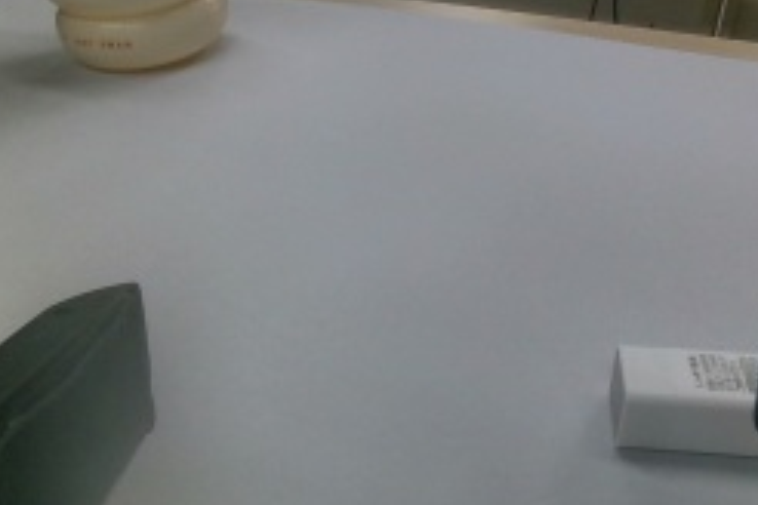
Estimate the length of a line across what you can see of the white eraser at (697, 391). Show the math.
Physical span ≈ 2.4 cm
Edge pixels: (694, 451), (700, 352)
Span in the image = √((700 - 694)² + (451 - 352)²) = 99 px
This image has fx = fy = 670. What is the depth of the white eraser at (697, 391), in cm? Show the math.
Distance = focal length × physical span / span in the image = 670 × 2.4 / 99 = 16.2 cm
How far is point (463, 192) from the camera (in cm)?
27.0
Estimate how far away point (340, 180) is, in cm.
28.1
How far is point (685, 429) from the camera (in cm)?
15.8
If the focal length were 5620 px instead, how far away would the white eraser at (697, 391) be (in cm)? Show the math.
Distance = focal length × physical span / span in the image = 5620 × 2.4 / 99 = 136.2 cm
